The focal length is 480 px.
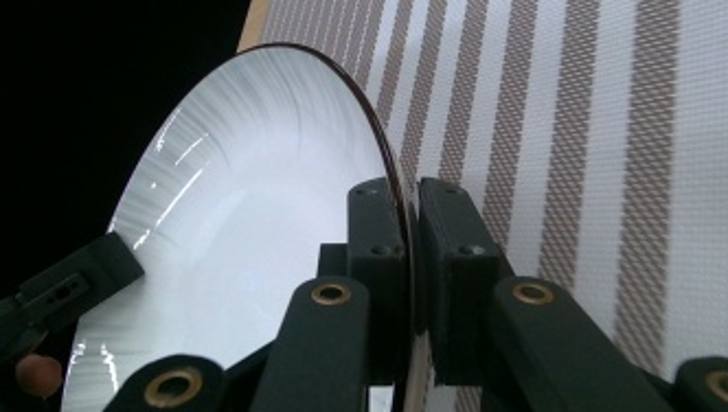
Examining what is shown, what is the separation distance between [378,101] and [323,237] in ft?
0.275

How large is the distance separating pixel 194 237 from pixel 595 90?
16.5cm

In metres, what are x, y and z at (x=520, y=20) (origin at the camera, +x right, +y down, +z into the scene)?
(0.057, -0.068, 0.171)

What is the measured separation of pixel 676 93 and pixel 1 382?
0.812ft

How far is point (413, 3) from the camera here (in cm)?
22.3

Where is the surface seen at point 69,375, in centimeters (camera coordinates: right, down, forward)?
(-12.0, 6.9, 19.4)

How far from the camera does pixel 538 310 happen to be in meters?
0.067

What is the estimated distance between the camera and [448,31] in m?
0.199

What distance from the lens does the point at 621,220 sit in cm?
12.6

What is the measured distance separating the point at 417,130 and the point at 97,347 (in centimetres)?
16.3

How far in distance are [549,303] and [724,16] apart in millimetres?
105

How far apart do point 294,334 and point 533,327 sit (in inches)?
1.24

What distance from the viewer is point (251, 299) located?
181 mm

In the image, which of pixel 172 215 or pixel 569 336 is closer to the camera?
pixel 569 336

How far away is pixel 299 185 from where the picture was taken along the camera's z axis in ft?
0.581

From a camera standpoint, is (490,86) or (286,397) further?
(490,86)

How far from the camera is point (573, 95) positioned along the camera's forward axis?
14.7cm

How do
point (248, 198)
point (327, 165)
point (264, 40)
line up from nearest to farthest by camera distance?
point (327, 165) → point (248, 198) → point (264, 40)

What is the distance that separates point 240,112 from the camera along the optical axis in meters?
0.189

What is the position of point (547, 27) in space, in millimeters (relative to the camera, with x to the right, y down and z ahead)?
(63, -62, 161)

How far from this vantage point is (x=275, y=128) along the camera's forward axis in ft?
0.598

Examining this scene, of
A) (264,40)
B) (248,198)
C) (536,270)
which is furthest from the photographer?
(264,40)

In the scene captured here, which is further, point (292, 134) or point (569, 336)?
point (292, 134)
